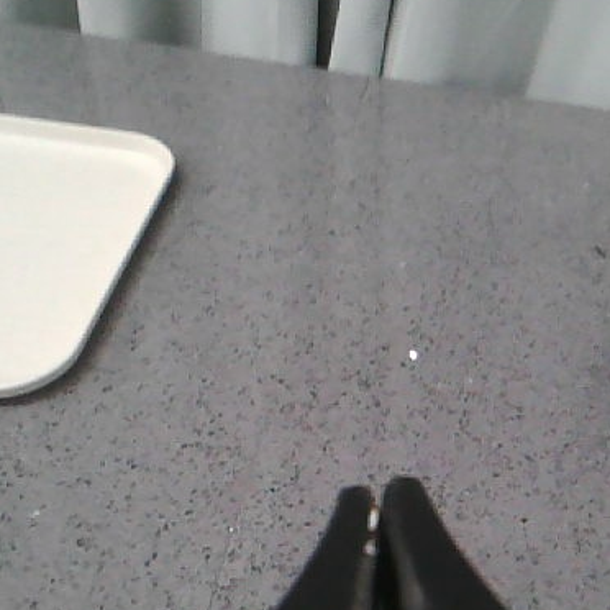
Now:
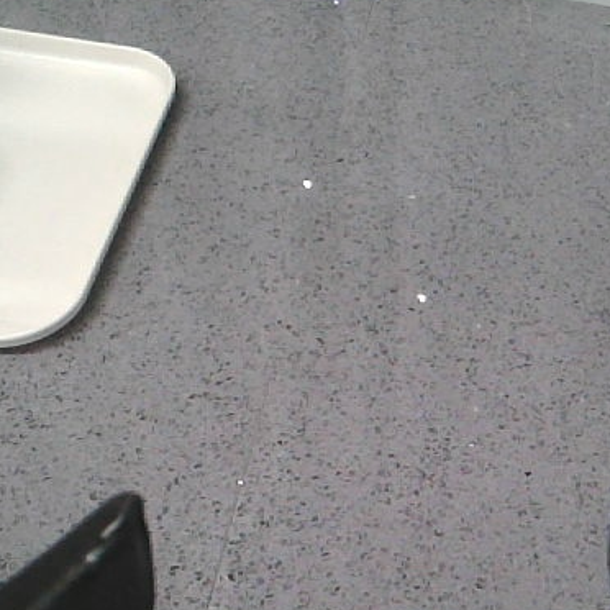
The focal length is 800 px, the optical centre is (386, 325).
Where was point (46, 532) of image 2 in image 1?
[31, 577]
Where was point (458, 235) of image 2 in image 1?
[447, 298]
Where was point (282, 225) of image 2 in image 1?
[276, 289]
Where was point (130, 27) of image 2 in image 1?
[133, 118]
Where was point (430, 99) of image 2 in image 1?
[417, 181]
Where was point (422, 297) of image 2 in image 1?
[413, 354]
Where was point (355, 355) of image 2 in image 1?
[347, 407]
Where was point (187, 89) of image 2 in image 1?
[185, 171]
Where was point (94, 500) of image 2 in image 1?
[81, 547]
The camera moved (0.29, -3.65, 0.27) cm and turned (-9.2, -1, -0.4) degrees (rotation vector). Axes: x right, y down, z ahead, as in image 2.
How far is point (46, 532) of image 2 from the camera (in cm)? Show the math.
Same point in image 1: (31, 577)
Lens distortion: small
With the camera's turn undone = (31, 577) rotated by (9.2, 1, 0.4) degrees = (59, 438)
Disparity in y = 438 − 532 = -94 px
Pixels from centre = 438 − 325 = 113 px
Depth = (focal length × move down − pixels from centre × move ahead) ÷ disparity = (800 × (-3.65) − 113 × 0.27) ÷ (-94) = (-2920 − 30.51) ÷ (-94) = -2950.51 ÷ (-94) = 31.4 cm
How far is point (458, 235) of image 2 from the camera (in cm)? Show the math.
Same point in image 1: (447, 298)
Lens distortion: small
With the camera's turn undone = (447, 298) rotated by (9.2, 1, 0.4) degrees = (463, 168)
Disparity in y = 168 − 235 = -67 px
Pixels from centre = 168 − 325 = -157 px
Depth = (focal length × move down − pixels from centre × move ahead) ÷ disparity = (800 × (-3.65) − (-157) × 0.27) ÷ (-67) = (-2920 − (-42.39)) ÷ (-67) = -2877.61 ÷ (-67) = 42.9 cm
